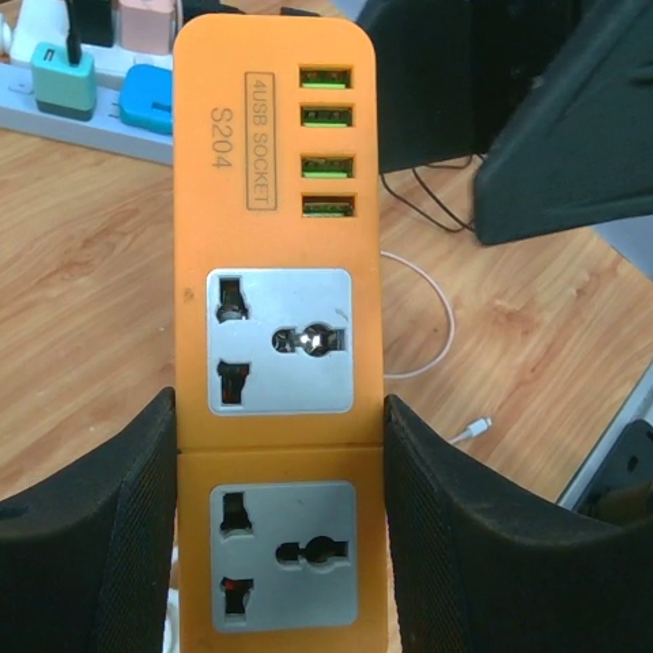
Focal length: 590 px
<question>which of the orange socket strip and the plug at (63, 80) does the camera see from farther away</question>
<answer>the plug</answer>
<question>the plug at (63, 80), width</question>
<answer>0.045 meters</answer>
